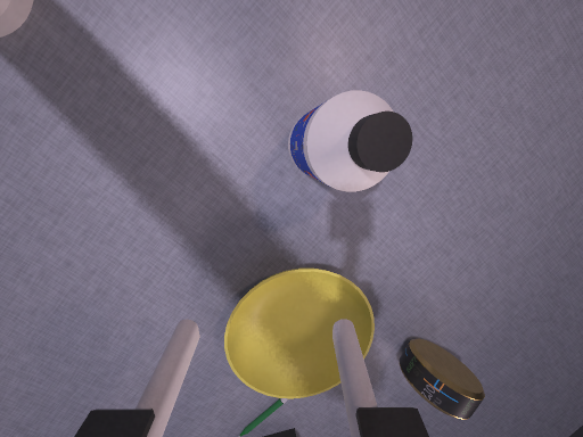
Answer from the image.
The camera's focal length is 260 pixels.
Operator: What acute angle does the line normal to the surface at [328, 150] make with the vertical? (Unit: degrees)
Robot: 54 degrees
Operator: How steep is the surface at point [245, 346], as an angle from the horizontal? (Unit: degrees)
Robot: 44 degrees
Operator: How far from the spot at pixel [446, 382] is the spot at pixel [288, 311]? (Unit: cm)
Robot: 18 cm
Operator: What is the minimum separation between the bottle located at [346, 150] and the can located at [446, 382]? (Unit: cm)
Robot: 23 cm
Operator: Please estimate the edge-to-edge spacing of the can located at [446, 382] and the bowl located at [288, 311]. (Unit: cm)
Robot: 6 cm
